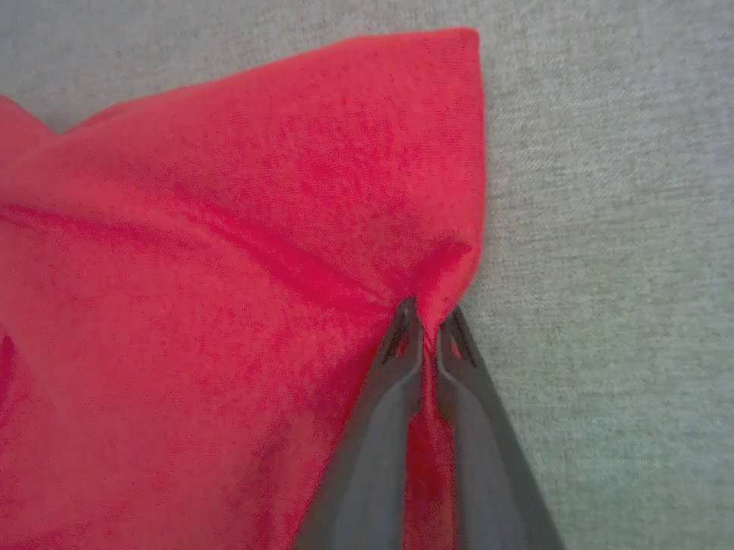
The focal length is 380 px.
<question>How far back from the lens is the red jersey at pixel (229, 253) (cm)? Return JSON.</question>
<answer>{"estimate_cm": 11.4}</answer>
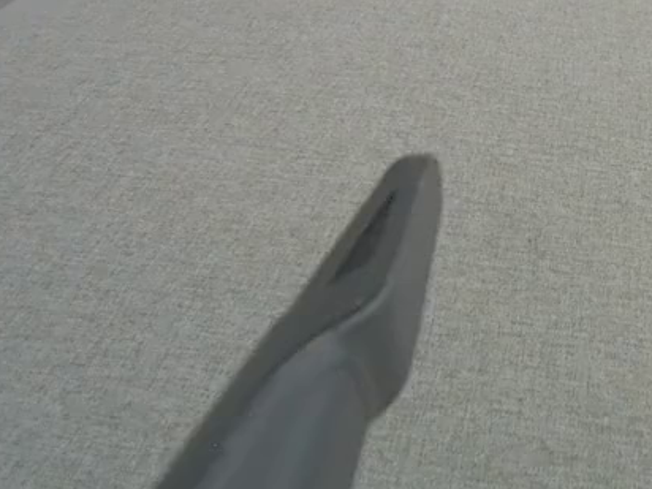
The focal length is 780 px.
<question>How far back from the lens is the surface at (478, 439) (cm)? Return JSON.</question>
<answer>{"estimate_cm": 22.1}</answer>
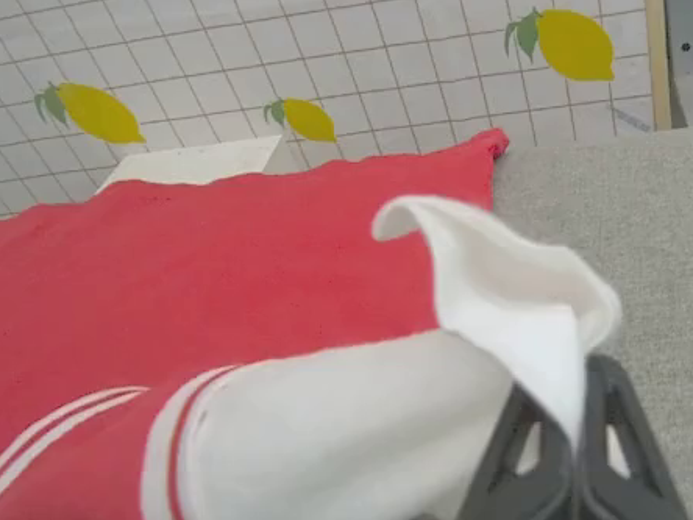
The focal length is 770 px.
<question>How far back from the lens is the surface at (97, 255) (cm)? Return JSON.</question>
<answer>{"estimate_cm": 41.2}</answer>
